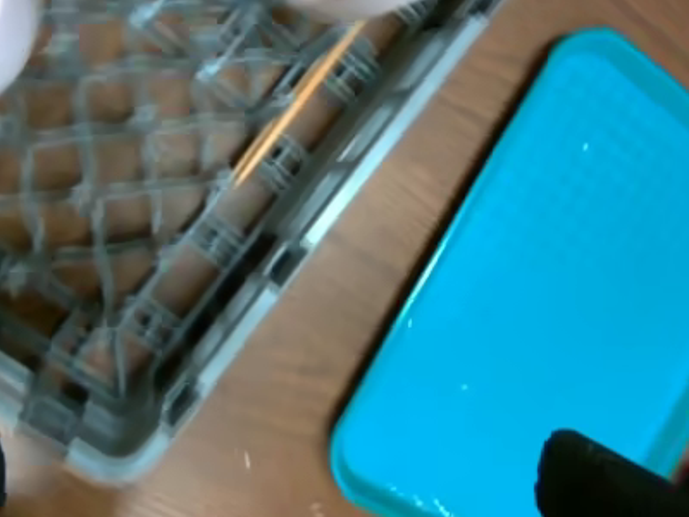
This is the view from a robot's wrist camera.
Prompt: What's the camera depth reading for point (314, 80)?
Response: around 0.356m

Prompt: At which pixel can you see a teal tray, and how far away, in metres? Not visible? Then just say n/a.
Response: (584, 286), 0.494m

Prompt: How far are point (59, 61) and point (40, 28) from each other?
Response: around 0.021m

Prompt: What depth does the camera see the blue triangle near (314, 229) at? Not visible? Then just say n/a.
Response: n/a

